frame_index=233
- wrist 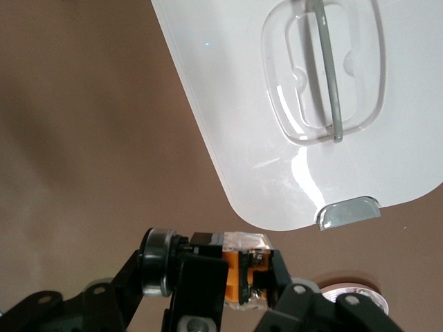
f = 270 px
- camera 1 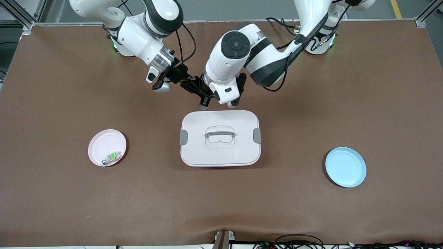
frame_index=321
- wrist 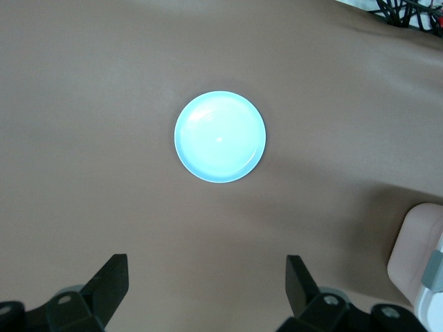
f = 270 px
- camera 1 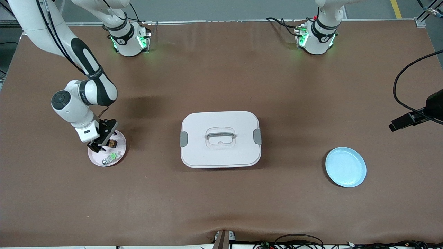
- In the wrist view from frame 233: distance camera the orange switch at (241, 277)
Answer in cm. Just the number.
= 12.6
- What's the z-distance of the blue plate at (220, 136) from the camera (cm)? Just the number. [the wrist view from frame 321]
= 56.0
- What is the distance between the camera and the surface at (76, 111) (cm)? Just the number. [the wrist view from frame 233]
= 40.6
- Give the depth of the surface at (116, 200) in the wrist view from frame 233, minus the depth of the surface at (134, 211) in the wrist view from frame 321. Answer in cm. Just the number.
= -11.2
